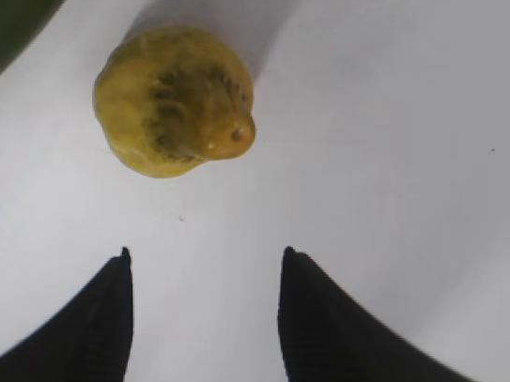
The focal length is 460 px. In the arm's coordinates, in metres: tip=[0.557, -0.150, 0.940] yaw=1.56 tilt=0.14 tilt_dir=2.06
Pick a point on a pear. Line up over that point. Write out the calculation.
Pear: pixel (176, 99)
Going straight down, the gripper lands at: (178, 173)
Gap right in the image ≈ 0.000 m
Gap up in the image ≈ 0.034 m
Image right, in the arm's axes = (cos(yaw), sin(yaw)) = (cos(1.56), sin(1.56)) = (0.011, 1.000)
Image up, in the arm's axes = (-sin(yaw), cos(yaw)) = (-1.000, 0.011)
Move = gap right · image right + gap up · image up = 0.000 · (0.011, 1.000) + 0.034 · (-1.000, 0.011) = (-0.034, 0.000) m
Goal = tip + move = (0.557, -0.150) + (-0.034, 0.000) = (0.523, -0.150) m
Distance to move = √((-0.034)² + 0.000²) = 0.034 m
Lined up before the move (within 0.02 m)? 0.034 ≥ 0.02, so no
